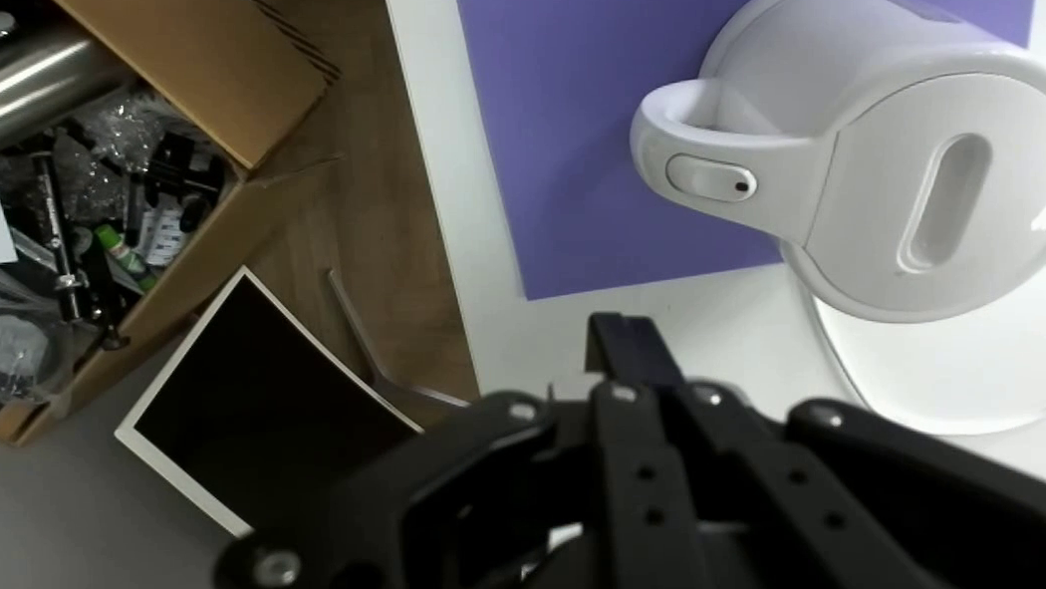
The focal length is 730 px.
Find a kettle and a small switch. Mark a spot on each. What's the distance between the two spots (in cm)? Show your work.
Kettle: pixel (872, 134), depth ≈ 28.7 cm
Small switch: pixel (708, 178), depth ≈ 30.9 cm
Offset across the image ≈ 5.9 cm
Depth offset = 30.9 - 28.7 = 2.2 cm
Straight-line distance = √(offset across the image² + depth offset²) = √(5.9² + 2.2²) = 6.3 cm
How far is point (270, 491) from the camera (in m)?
1.043
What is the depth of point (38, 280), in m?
0.856
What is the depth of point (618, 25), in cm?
44.3
